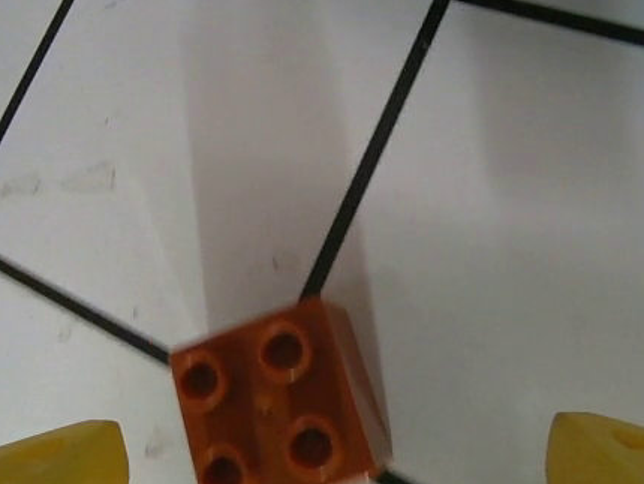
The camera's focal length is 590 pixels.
Report the depth value at the surface at <331, 396>. In inches, please. Digits only.
3.9
So how far away from us is the four-stud orange brick at <279, 424> in this picture in inches? Digits only.
4.0
If I'm looking through this camera, how far away is the surface at <138, 462> in inches? Digits only.
5.1
Could you estimate how far the surface at <57, 158> is from the camera in inches? Digits only.
6.0
If I'm looking through this camera, how far away is the surface at <141, 310> in inches? Digits only.
5.3
